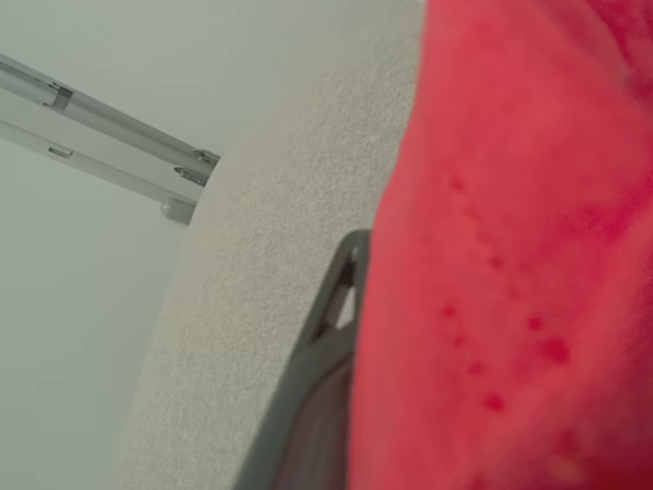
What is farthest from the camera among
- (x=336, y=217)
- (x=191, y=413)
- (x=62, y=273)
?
(x=62, y=273)

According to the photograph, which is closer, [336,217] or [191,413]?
[336,217]

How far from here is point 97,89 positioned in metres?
1.120

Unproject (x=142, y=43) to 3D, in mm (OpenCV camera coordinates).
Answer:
(-291, -319, 976)

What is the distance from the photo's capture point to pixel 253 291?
0.396m

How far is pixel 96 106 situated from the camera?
1.167 meters

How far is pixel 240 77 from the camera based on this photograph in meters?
1.004

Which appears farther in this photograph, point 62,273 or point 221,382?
point 62,273

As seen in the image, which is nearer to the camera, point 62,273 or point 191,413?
point 191,413

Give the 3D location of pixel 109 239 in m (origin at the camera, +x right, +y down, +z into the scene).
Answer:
(-0.390, -0.012, 1.145)

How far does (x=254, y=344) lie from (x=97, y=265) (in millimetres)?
844

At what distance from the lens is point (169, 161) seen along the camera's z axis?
4.052ft

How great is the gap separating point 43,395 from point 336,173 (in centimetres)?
87.7

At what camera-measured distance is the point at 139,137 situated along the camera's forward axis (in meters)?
1.193

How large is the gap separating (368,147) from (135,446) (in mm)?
301

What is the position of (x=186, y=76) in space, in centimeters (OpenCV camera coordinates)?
(-23.2, -28.1, 102.8)

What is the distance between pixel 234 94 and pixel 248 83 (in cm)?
4.5

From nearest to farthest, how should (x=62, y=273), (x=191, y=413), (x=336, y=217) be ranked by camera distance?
(x=336, y=217) → (x=191, y=413) → (x=62, y=273)

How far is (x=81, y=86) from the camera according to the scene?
112.3 centimetres

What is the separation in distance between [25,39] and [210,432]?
90.3cm

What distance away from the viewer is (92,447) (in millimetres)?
1078

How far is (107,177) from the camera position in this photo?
1.162 m

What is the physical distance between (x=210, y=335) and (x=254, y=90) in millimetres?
668
